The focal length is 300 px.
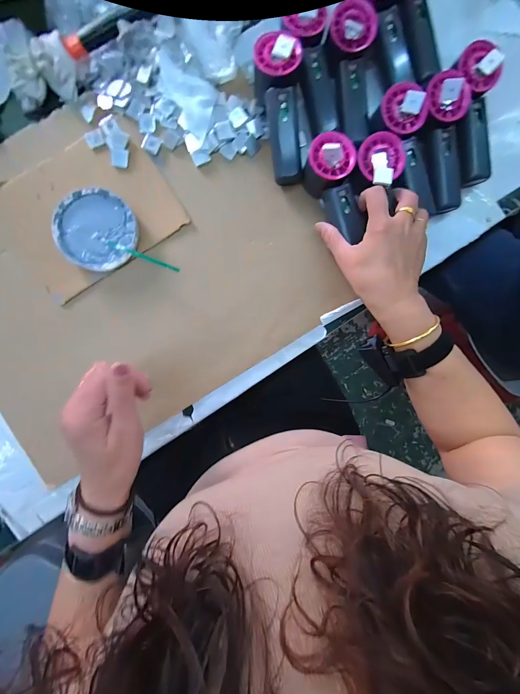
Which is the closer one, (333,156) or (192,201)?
(333,156)

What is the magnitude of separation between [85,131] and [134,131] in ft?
0.22

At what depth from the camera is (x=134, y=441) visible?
0.892 feet

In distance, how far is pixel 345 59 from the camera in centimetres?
38.1

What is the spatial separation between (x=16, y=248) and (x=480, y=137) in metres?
0.63

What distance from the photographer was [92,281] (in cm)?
39.6

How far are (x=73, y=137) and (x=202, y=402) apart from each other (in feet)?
1.28

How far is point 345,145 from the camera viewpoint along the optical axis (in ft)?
1.20

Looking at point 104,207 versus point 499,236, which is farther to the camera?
point 499,236

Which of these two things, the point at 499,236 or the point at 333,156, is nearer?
the point at 333,156

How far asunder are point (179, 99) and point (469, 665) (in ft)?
1.76

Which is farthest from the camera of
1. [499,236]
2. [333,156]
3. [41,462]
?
[499,236]

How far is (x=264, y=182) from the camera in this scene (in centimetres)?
40.4

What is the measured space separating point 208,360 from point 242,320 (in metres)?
0.07

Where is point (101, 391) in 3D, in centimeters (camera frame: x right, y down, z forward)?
(-13.9, 3.9, 26.2)

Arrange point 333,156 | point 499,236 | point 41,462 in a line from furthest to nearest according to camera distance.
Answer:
point 499,236
point 41,462
point 333,156

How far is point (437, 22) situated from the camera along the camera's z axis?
0.40 meters

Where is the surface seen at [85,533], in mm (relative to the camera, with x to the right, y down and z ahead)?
(-163, 173, 276)

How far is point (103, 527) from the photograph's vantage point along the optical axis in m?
0.28

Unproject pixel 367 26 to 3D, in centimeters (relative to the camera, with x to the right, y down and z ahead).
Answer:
(13.2, -39.3, 36.5)

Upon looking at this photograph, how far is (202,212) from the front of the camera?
1.290 ft

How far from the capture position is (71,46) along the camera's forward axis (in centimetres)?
36.6

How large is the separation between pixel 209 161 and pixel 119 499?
41.2 cm
